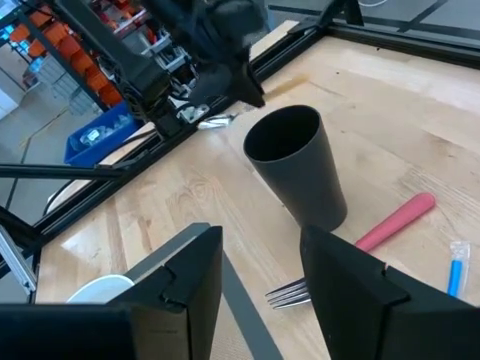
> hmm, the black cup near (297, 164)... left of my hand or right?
right
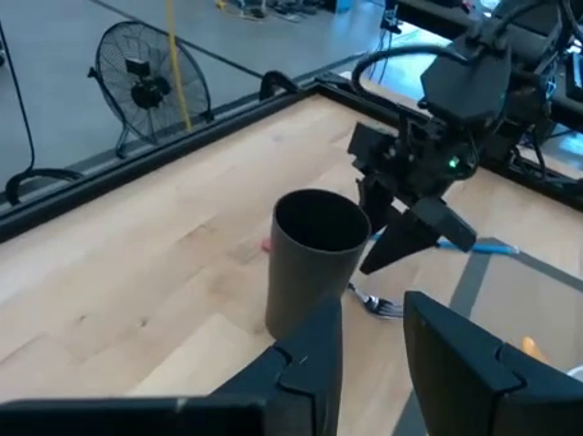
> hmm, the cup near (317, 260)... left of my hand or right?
left
